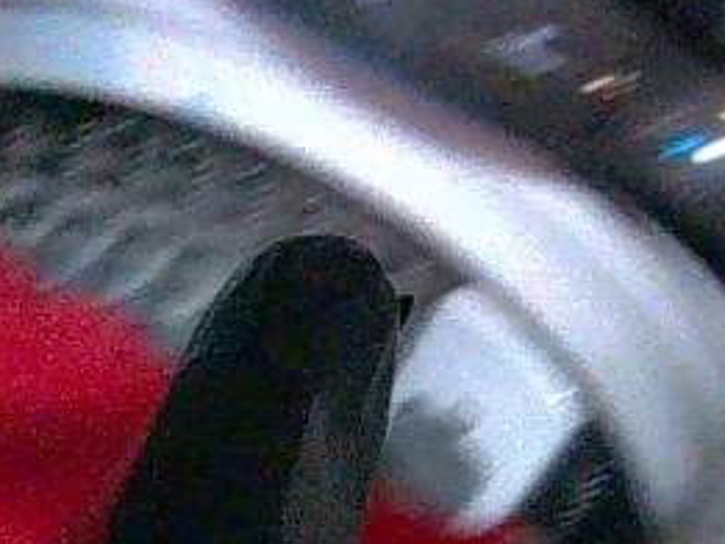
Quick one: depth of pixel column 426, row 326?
Its depth is about 552 mm.
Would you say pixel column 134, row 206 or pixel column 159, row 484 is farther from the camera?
Probably pixel column 134, row 206.
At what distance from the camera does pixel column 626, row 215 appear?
Maybe 509 mm.
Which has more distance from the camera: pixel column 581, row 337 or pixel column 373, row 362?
Pixel column 581, row 337, it's more distant.
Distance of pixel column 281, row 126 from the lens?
Estimated at 524 mm.
